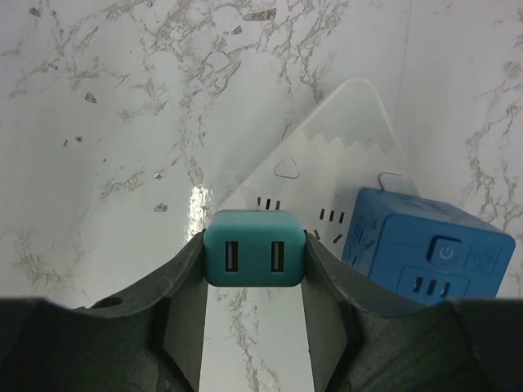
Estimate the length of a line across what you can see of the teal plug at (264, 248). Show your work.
Physical size ~ 4.0 cm
Endpoints: (204, 248), (304, 248)
Size in pixels = 304 - 204 = 100 px
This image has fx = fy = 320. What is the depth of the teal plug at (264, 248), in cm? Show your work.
Distance = focal length * physical size / size in pixels = 320 * 4.0 / 100 = 12.8 cm
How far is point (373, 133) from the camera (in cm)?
19.6
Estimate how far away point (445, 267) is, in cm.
14.5
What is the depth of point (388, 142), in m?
0.20
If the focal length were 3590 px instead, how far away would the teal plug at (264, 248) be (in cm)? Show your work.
Distance = focal length * physical size / size in pixels = 3590 * 4.0 / 100 = 143.6 cm
